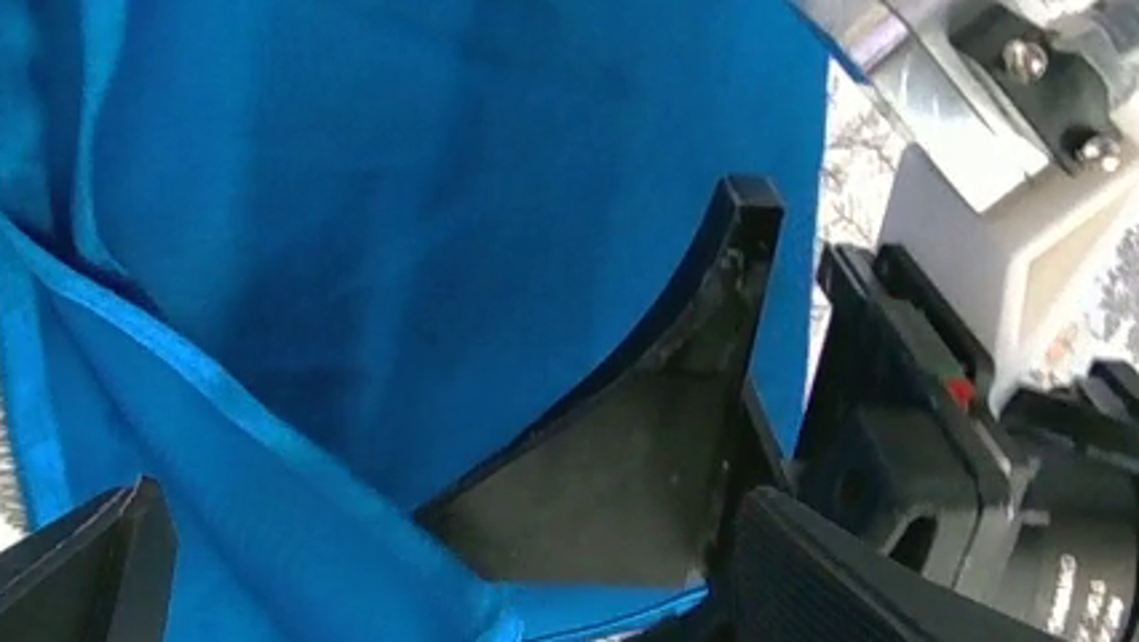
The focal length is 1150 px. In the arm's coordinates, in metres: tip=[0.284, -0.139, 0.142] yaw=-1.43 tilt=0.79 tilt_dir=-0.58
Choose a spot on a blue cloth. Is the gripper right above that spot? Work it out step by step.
Blue cloth: at (375, 41)
Where the gripper would land: (148, 303)
Error right in the image ≈ 0.063 m
Error up in the image ≈ 0.052 m
Image right, in the arm's axes = (cos(yaw), sin(yaw)) = (cos(-1.43), sin(-1.43)) = (0.140, -0.990)
Image up, in the arm's axes = (-sin(yaw), cos(yaw)) = (0.990, 0.140)
Move = error right × image right + error up × image up = 0.063 × (0.140, -0.990) + 0.052 × (0.990, 0.140) = (0.060, -0.055) m
New position = tip + move = (0.284, -0.139) + (0.060, -0.055) = (0.344, -0.194) m
Distance to move = √(0.060² + (-0.055)²) = 0.081 m
Lined up (within 0.02 m)? 0.081 ≥ 0.02, so no
